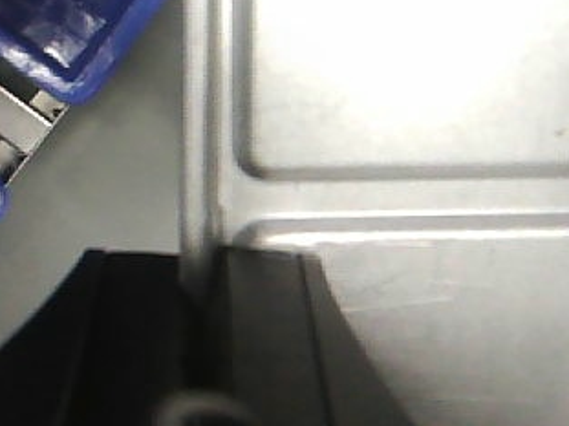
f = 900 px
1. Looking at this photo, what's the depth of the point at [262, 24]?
approximately 130 mm
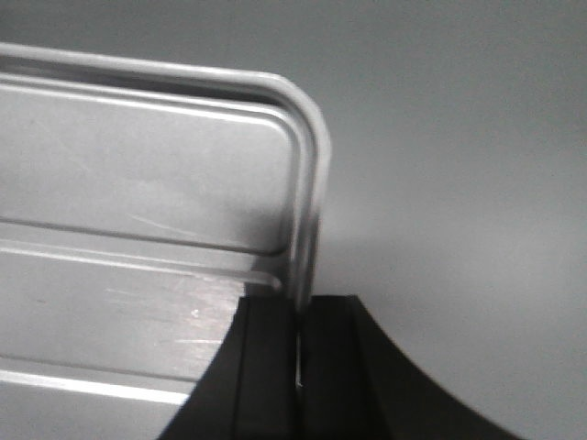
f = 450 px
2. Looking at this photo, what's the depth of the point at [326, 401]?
approximately 80 mm
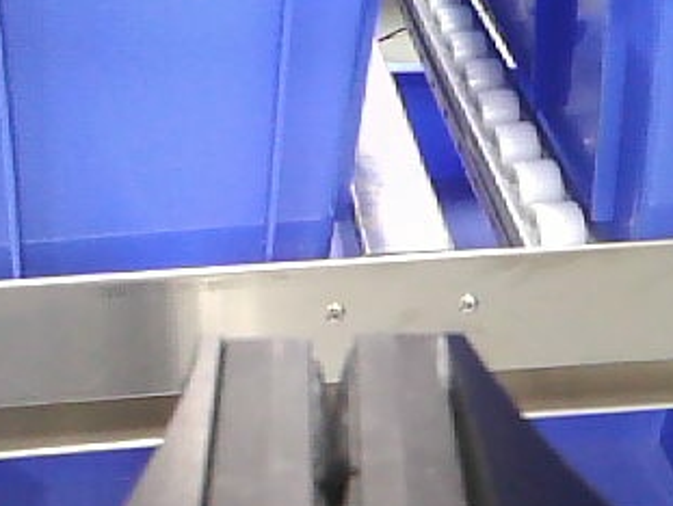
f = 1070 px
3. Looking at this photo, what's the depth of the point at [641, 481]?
approximately 1023 mm
